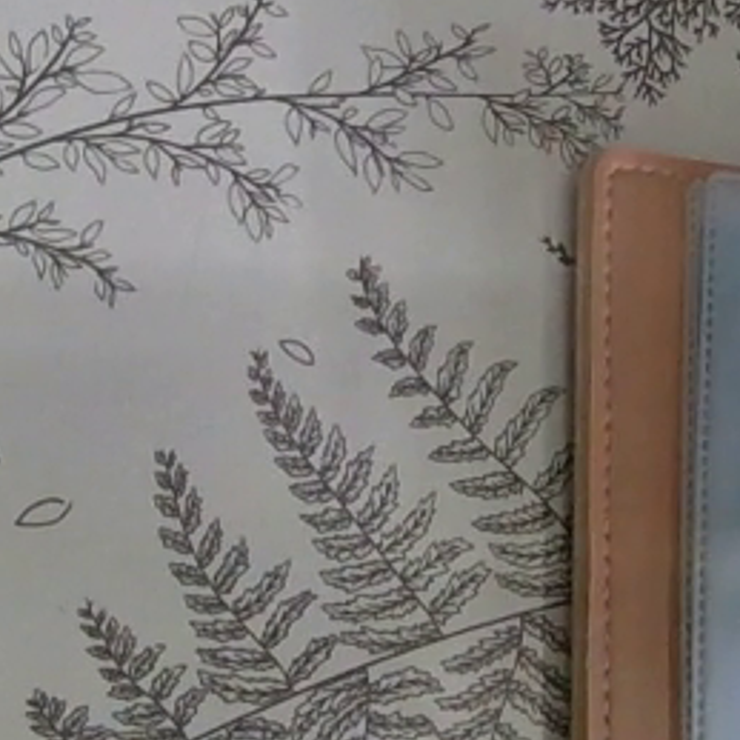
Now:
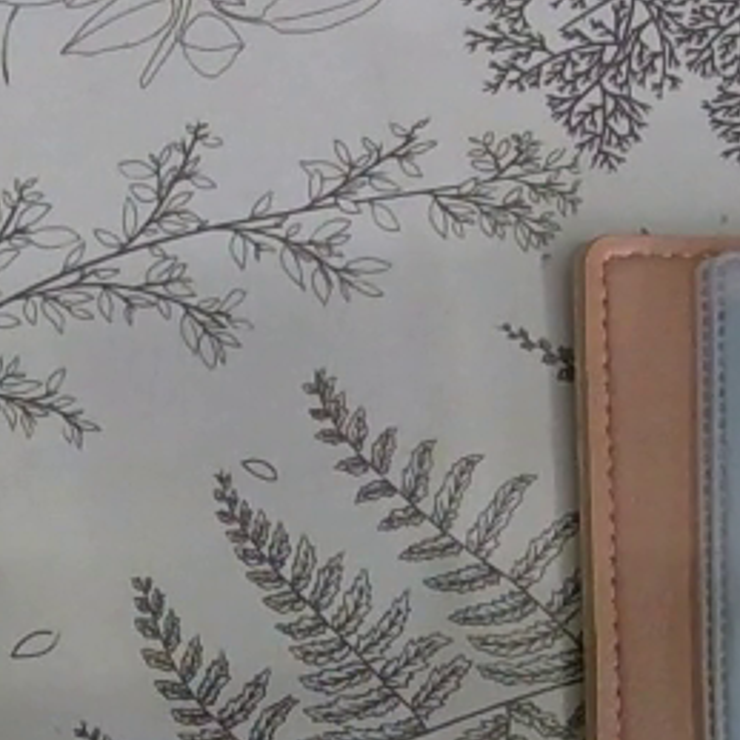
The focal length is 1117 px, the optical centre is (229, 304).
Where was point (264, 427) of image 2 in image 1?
[304, 308]
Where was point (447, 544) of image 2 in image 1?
[475, 448]
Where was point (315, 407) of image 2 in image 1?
[358, 294]
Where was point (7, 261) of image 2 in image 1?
[50, 99]
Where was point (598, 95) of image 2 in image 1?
[645, 30]
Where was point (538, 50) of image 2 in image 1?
out of view
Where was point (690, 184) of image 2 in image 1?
[721, 128]
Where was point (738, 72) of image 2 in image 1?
out of view
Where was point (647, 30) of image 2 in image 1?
out of view
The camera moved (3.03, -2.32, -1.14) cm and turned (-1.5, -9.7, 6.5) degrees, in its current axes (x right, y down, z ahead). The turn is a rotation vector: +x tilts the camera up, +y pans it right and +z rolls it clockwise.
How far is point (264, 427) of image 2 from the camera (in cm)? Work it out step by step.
Same point in image 1: (304, 308)
Lens distortion: small
Without the rotation = (304, 308) rotated by (1.5, 9.7, -6.5) degrees = (496, 259)
Shift in x = 496 − 264 = 232 px
Pixels from centre = 496 − 229 = 267 px
Depth = (focal length × move right − pixels from centre × move ahead) ÷ shift = (1117 × 3.03 − 267 × (-1.14)) ÷ 232 = (3384.51 − (-304.38)) ÷ 232 = 3688.89 ÷ 232 = 15.9 cm
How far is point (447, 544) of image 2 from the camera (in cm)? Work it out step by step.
Same point in image 1: (475, 448)
Lens distortion: small
Without the rotation = (475, 448) rotated by (1.5, 9.7, -6.5) degrees = (696, 384)
Shift in x = 696 − 447 = 249 px
Pixels from centre = 696 − 229 = 467 px
Depth = (focal length × move right − pixels from centre × move ahead) ÷ shift = (1117 × 3.03 − 467 × (-1.14)) ÷ 249 = (3384.51 − (-532.38)) ÷ 249 = 3916.89 ÷ 249 = 15.7 cm
